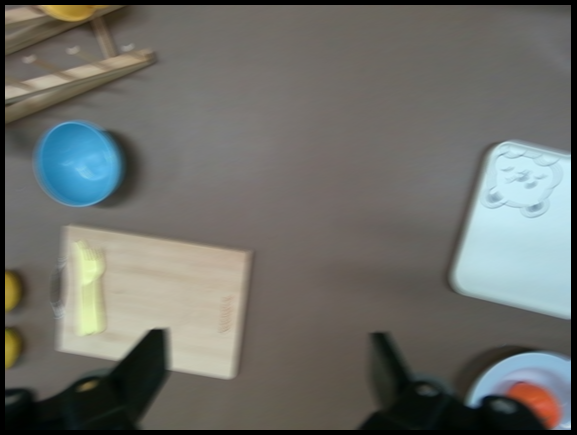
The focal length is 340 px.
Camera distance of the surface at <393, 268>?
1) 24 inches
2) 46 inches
1
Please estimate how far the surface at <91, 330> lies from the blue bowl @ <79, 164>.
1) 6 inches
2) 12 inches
2
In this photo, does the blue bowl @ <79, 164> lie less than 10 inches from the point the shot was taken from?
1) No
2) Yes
1
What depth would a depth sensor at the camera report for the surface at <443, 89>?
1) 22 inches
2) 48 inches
1
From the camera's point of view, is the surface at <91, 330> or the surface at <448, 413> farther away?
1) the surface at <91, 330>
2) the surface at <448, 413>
1
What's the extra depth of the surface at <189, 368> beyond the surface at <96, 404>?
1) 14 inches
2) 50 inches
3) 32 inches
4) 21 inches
4
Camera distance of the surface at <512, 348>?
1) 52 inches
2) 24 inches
2
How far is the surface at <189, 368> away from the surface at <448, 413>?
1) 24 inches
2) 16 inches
1
